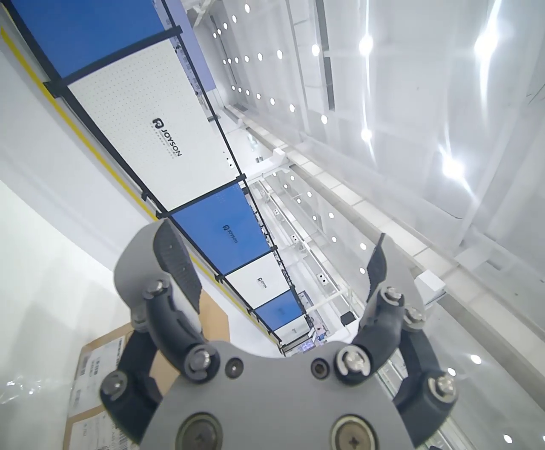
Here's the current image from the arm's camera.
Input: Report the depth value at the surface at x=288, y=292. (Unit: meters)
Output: 4.47
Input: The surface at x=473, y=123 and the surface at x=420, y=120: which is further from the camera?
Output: surface at x=420, y=120
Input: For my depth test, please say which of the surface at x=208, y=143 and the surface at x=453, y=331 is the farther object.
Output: surface at x=453, y=331
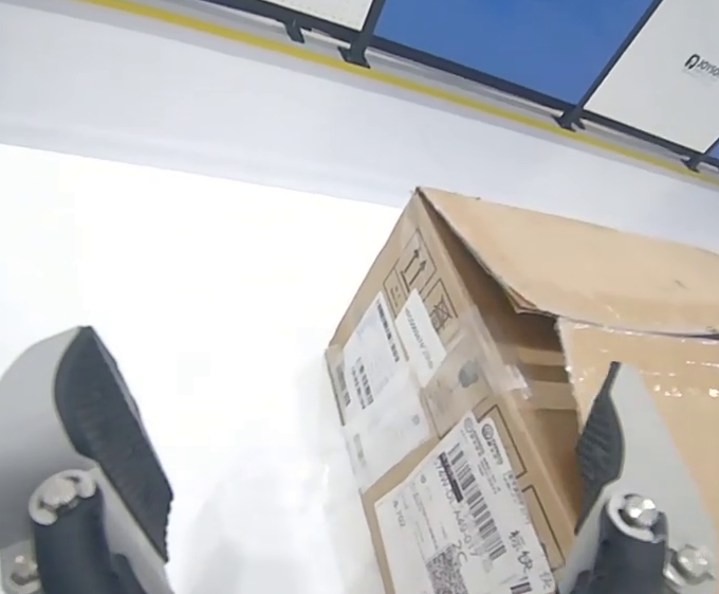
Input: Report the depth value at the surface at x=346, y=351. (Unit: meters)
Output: 0.37
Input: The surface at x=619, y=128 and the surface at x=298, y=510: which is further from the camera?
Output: surface at x=619, y=128
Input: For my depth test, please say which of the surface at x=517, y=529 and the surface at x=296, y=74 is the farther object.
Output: surface at x=296, y=74
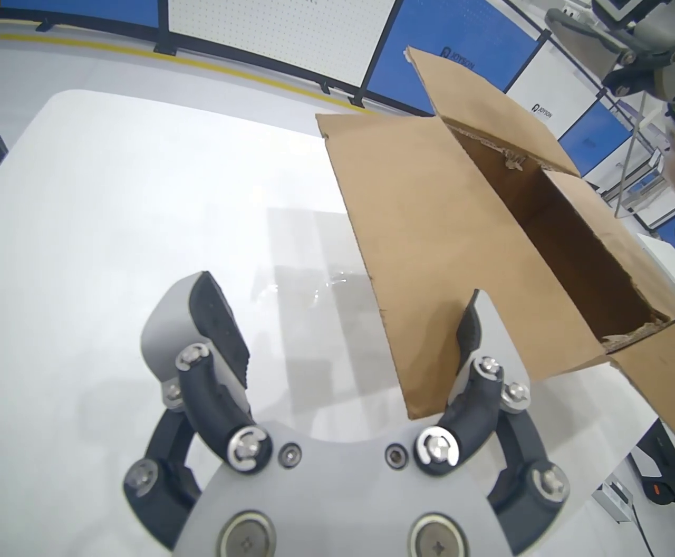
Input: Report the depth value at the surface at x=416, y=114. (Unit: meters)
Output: 2.46
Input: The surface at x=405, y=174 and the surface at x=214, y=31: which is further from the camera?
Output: surface at x=214, y=31
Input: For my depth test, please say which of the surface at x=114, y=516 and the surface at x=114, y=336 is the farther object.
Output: surface at x=114, y=336
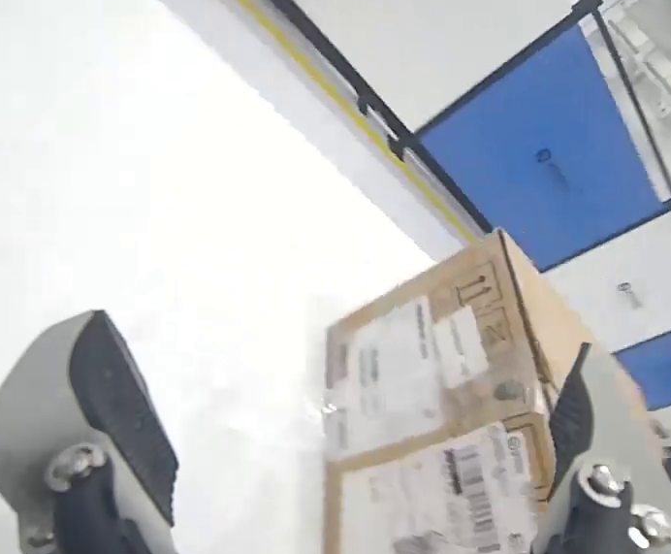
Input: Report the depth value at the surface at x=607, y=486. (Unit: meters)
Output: 0.07
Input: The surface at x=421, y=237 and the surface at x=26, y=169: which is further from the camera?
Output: surface at x=421, y=237
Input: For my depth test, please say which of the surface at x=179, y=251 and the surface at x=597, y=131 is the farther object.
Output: surface at x=597, y=131
